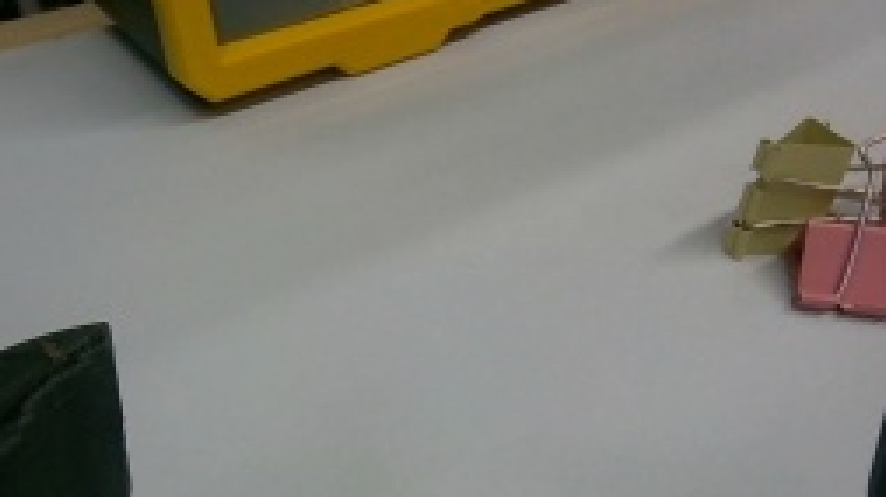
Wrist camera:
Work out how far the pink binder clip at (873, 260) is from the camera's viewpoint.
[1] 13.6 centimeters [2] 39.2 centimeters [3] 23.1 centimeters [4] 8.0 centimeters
3
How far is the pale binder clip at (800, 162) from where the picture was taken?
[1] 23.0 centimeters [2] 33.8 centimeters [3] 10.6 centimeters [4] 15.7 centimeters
1
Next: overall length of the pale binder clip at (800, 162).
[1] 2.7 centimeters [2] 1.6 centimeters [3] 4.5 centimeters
3
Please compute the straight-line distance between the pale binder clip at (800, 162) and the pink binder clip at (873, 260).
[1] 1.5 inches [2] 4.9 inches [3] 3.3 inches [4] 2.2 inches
1
